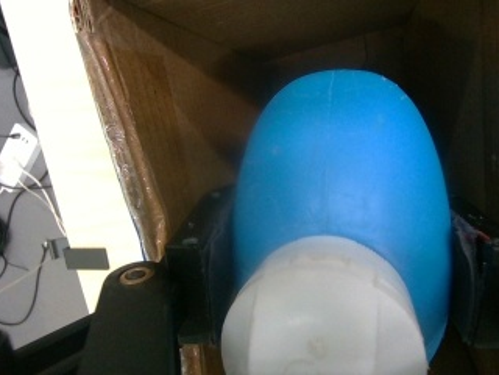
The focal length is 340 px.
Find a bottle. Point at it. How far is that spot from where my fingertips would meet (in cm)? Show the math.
Where the fingertips would meet: at (325, 210), depth ≈ 11.4 cm
Bottle: at (343, 239), depth ≈ 6.8 cm
Forward = object depth − fingertip depth = 6.8 − 11.4 = -4.6 cm
Right of the fingertips ≈ 0.0 cm
Down from the fingertips ≈ 0.3 cm
Total distance = √(forward² + right² + down²) = √((-4.6)² + 0.0² + 0.3²) = 4.6 cm
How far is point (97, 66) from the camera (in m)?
0.078
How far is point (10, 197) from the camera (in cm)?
109.0
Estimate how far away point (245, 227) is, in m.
0.080
